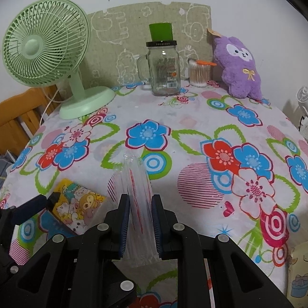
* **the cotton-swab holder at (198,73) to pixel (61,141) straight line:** 39.0 centimetres
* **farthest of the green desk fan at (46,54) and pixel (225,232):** the green desk fan at (46,54)
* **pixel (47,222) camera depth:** 13.5 centimetres
